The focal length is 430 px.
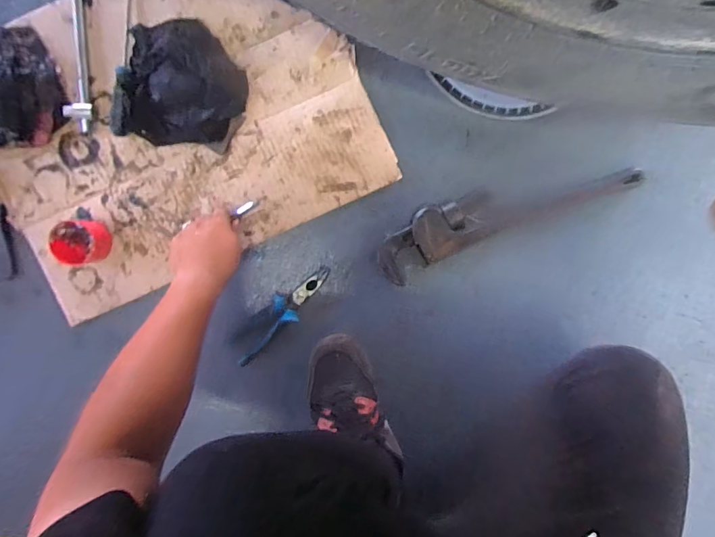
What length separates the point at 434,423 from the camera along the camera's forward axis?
695mm

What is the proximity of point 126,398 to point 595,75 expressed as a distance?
520 millimetres

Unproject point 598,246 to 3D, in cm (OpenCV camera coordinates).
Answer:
(39.1, -3.6, 69.0)

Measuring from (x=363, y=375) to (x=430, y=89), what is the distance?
0.455 m

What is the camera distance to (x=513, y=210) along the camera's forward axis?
0.682 metres

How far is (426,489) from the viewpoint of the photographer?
2.181 ft

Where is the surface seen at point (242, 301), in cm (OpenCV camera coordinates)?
(-18.2, 5.2, 67.0)

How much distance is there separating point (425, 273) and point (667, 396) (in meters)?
0.353

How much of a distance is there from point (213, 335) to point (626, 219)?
0.682 metres

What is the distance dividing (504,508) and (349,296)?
36.9 cm

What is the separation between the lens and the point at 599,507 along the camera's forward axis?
0.503 metres

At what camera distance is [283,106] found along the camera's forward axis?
2.152 feet

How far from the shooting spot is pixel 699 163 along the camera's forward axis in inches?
25.85

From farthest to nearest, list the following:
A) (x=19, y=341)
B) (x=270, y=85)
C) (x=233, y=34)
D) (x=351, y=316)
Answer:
(x=19, y=341) > (x=351, y=316) > (x=270, y=85) > (x=233, y=34)

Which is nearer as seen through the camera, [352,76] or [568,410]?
[568,410]

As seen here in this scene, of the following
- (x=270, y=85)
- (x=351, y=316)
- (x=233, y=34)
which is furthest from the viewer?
(x=351, y=316)

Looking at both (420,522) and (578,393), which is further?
(420,522)

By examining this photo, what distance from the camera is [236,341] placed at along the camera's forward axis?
0.686 m

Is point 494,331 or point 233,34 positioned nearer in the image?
point 233,34

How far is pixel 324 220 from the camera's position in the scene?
2.226 ft

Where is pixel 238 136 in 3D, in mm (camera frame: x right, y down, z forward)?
(-174, -194, 623)

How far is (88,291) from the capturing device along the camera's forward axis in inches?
29.07

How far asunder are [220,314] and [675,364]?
70.4cm
